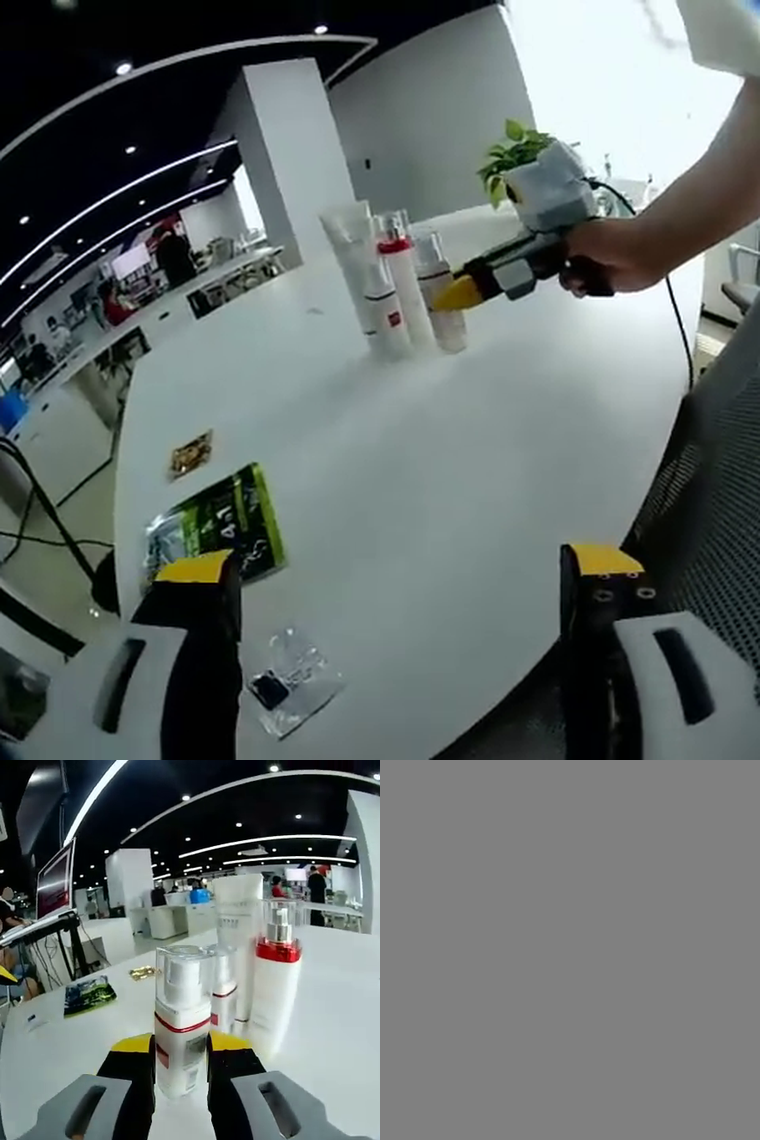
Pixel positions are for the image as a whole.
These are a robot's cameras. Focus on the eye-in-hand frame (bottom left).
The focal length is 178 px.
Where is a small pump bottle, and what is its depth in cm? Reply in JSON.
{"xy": [181, 1027], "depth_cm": 8.9}
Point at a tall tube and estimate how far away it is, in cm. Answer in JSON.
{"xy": [239, 940], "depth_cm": 15.3}
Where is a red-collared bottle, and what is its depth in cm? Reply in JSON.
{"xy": [276, 985], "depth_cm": 12.6}
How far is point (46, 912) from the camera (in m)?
0.508
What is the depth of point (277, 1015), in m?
0.133
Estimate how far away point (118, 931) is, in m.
1.927
